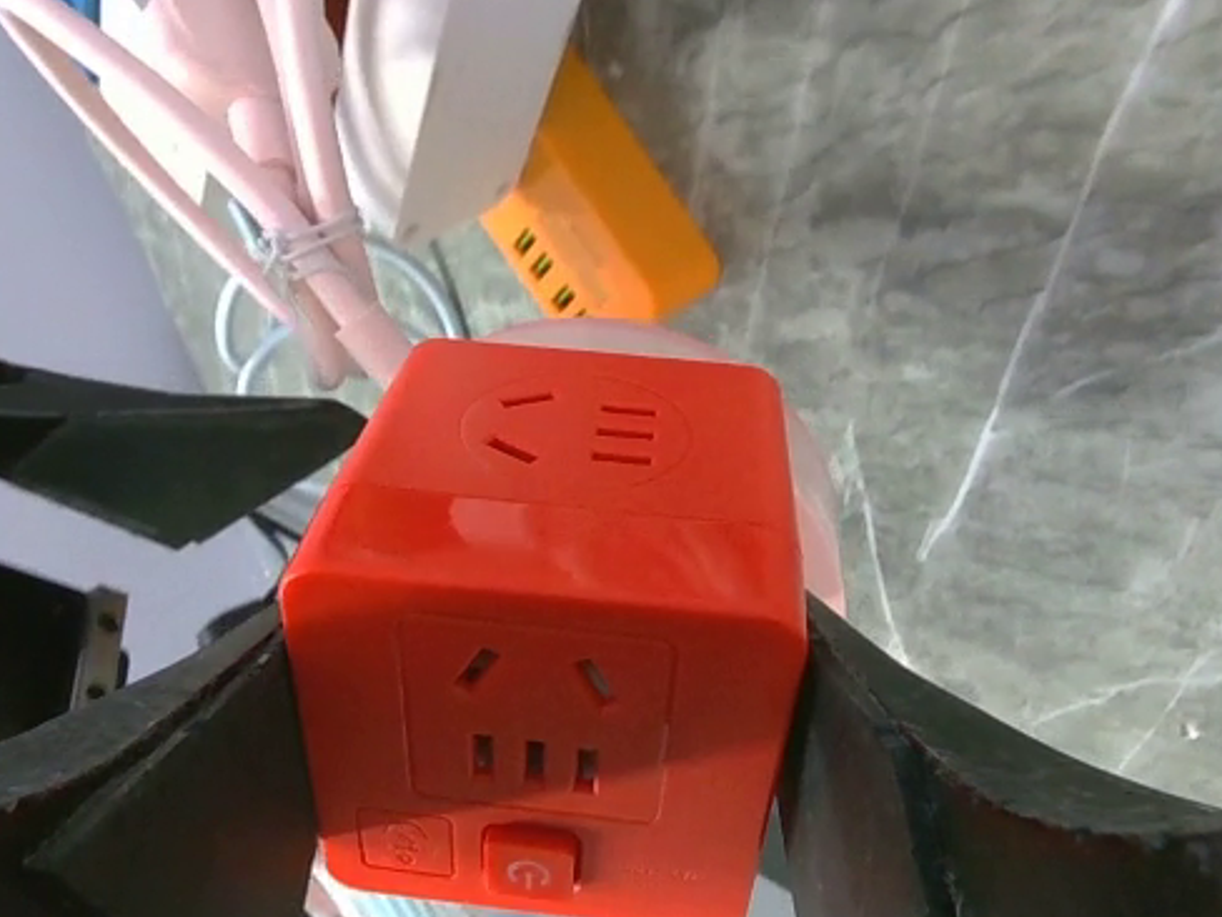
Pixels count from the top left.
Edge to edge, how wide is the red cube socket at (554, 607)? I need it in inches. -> 2.3 inches wide.
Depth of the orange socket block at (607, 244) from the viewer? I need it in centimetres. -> Somewhere near 28.7 centimetres.
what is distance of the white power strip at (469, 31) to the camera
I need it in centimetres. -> Approximately 22.5 centimetres.
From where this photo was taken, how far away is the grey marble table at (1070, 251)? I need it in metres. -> Approximately 0.221 metres.
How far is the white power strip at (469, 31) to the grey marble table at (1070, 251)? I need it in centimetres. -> Just about 14.6 centimetres.
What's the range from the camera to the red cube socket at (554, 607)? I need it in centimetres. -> Depth: 10.4 centimetres.
